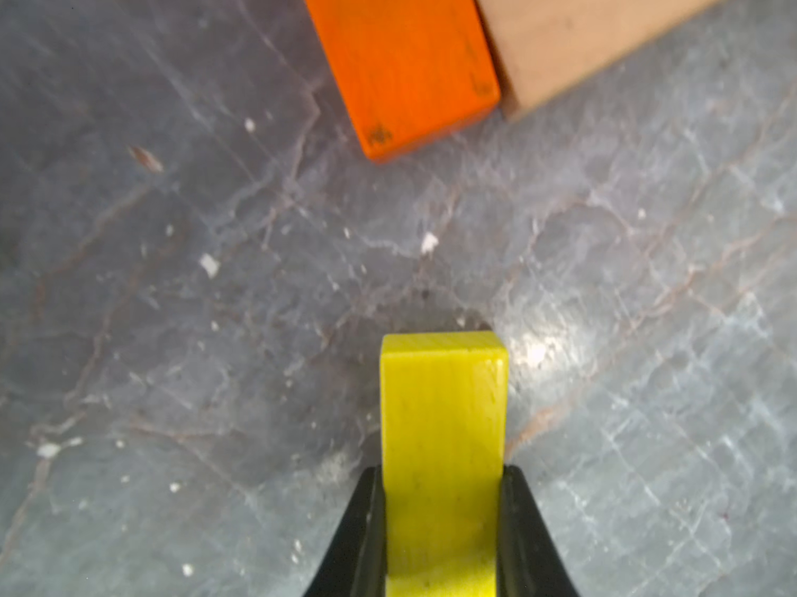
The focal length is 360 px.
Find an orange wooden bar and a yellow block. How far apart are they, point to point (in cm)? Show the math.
Orange wooden bar: pixel (400, 35), depth ≈ 6.5 cm
Yellow block: pixel (443, 372), depth ≈ 7.6 cm
Offset across the image ≈ 6.1 cm
Depth offset = 7.6 - 6.5 = 1.1 cm
Total distance = √(offset across the image² + depth offset²) = √(6.1² + 1.1²) = 6.2 cm
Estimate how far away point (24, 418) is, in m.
0.088
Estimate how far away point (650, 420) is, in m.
0.100
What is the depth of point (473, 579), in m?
0.084
